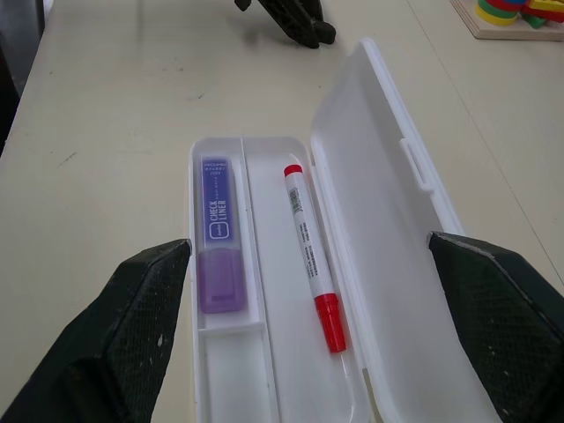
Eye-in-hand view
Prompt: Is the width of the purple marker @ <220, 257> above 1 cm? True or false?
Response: true

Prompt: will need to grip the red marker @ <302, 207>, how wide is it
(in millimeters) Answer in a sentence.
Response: Edge to edge, the red marker @ <302, 207> spans 14 mm.

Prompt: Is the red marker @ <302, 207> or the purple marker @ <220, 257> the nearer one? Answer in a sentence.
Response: In the depth comparison of the red marker @ <302, 207> and the purple marker @ <220, 257>, the closer one is the purple marker.

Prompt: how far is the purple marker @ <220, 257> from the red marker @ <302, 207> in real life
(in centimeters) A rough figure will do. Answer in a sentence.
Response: Taking depth into account, the red marker @ <302, 207> and the purple marker @ <220, 257> are 7 cm apart.

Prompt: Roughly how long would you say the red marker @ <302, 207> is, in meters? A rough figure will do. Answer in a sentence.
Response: The object referred to as the red marker @ <302, 207> is roughly 0.13 m long.

